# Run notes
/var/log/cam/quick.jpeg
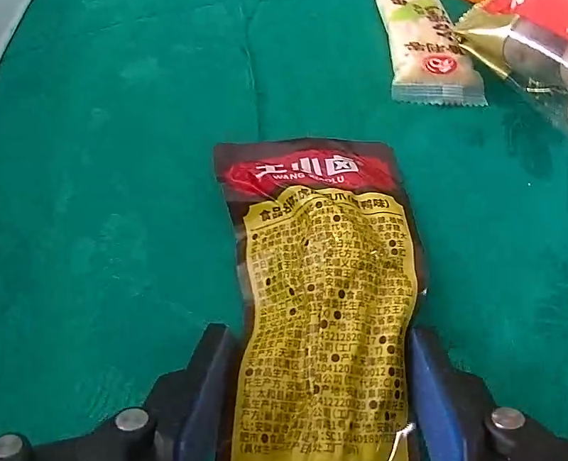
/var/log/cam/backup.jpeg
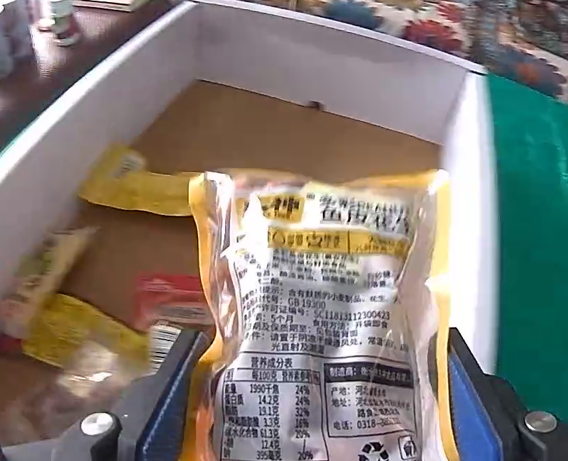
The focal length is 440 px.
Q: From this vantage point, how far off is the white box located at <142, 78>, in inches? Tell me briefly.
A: Maybe 15 inches.
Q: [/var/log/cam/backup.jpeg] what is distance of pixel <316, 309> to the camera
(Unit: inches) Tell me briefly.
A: Approximately 5 inches.
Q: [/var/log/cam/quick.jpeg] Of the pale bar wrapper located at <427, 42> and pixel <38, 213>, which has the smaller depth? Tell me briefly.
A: Closer: pixel <38, 213>
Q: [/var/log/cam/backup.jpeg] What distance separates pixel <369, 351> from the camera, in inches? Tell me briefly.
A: Depth: 4 inches.
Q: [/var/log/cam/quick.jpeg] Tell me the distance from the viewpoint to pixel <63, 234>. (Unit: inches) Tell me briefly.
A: Estimated at 6 inches.
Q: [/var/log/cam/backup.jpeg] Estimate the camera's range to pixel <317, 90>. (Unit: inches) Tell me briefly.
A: Depth: 18 inches.
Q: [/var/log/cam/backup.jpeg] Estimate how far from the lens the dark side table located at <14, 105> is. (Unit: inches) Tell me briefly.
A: Around 23 inches.
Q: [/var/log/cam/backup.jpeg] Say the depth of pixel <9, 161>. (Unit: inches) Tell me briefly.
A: I'd say 10 inches.
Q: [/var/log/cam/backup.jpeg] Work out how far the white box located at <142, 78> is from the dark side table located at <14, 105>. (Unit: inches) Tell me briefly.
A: My estimate is 14 inches.
